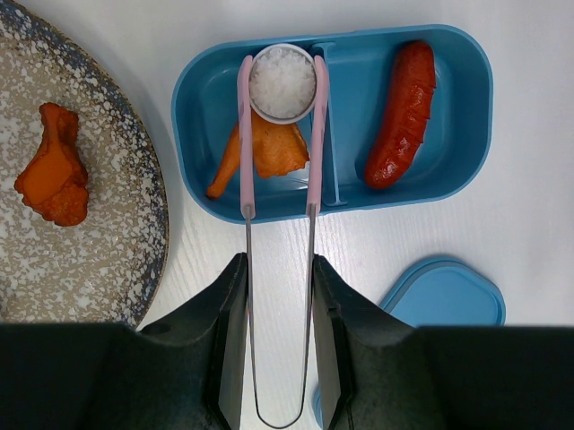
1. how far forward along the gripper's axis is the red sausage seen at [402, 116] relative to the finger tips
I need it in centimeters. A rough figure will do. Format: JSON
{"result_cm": 11}
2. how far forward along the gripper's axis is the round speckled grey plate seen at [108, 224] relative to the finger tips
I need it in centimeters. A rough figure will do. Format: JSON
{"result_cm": 7}
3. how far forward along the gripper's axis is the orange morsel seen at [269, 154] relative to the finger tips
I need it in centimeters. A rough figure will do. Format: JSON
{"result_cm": 9}
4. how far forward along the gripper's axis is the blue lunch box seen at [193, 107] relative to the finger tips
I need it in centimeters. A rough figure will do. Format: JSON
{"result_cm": 12}
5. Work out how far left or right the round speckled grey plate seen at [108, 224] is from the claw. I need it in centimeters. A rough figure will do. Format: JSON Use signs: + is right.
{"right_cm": -12}
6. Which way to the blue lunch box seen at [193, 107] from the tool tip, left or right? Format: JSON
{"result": "left"}
